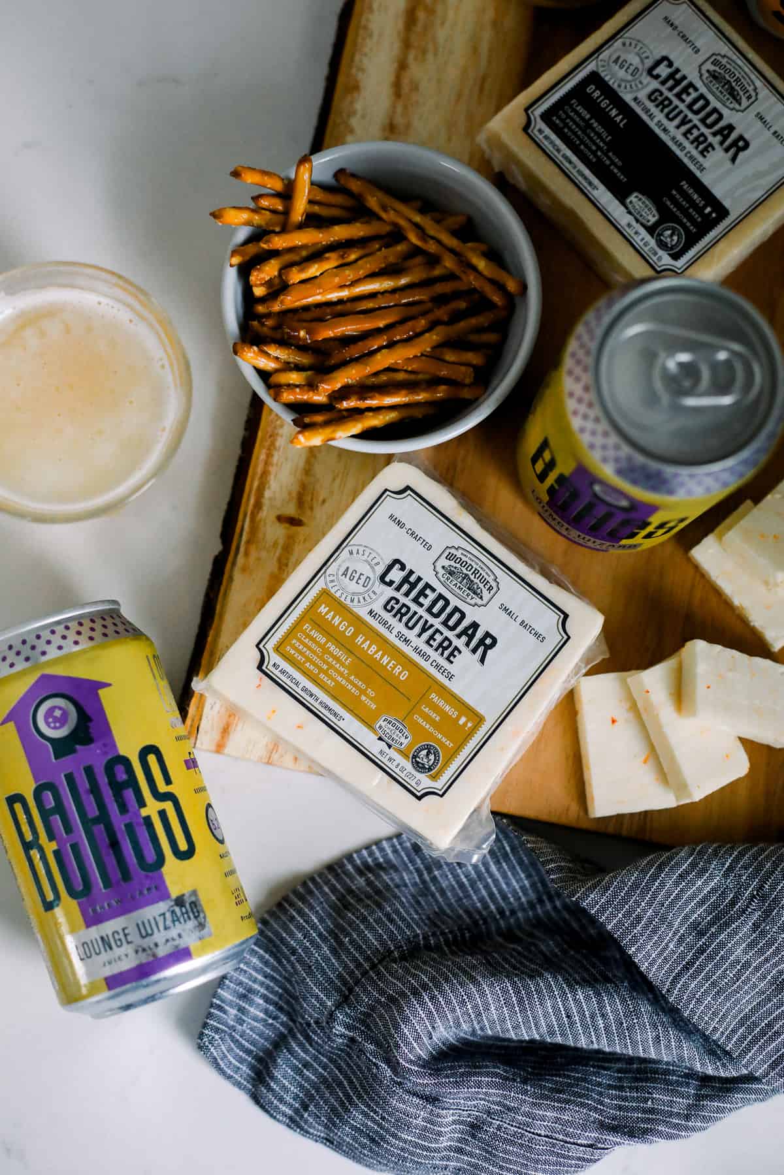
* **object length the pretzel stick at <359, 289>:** 6cm.
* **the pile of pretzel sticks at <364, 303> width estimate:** 8cm.
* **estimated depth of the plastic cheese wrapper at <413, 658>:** 42cm.
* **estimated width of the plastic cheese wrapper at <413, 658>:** 10cm.
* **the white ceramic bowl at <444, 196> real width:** 10cm.
